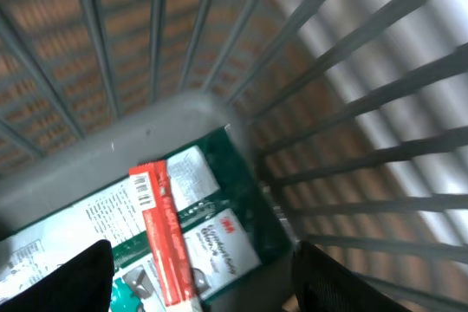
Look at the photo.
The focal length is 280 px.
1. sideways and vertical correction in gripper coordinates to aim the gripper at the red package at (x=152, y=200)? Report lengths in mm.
42 left; 73 down
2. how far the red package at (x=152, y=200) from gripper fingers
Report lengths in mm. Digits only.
161
